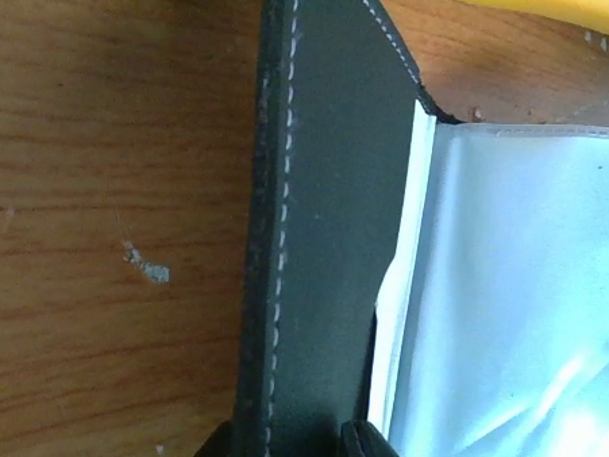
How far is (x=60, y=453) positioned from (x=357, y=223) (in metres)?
0.064

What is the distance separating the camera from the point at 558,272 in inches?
4.91

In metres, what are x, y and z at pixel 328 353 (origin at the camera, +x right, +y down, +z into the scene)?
(0.004, 0.021, 0.086)

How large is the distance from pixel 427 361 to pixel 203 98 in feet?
0.267

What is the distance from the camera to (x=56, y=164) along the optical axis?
8.6cm

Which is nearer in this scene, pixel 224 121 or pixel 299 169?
pixel 299 169

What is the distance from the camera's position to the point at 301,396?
0.078m

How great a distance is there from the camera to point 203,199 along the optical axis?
0.102 meters

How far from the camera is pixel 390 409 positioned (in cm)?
12.8

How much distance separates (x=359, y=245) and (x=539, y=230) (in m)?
0.054

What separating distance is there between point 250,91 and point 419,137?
0.040 metres

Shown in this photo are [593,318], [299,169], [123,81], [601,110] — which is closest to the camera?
[299,169]

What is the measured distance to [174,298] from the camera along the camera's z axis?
0.098 m

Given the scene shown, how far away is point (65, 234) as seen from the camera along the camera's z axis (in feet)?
0.284

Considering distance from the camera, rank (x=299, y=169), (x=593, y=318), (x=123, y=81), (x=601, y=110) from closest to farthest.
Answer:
(x=299, y=169) → (x=123, y=81) → (x=593, y=318) → (x=601, y=110)

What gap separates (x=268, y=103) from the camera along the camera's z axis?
6.7 centimetres

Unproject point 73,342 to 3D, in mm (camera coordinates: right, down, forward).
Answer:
(-39, 19, 87)

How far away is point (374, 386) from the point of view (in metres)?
0.118

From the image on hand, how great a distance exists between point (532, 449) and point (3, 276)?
120mm

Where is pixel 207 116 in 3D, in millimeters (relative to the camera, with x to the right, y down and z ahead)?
(-19, -21, 103)

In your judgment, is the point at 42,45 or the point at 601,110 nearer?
the point at 42,45

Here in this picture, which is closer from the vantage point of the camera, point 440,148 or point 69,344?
point 69,344

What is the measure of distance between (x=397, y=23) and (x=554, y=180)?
54 millimetres
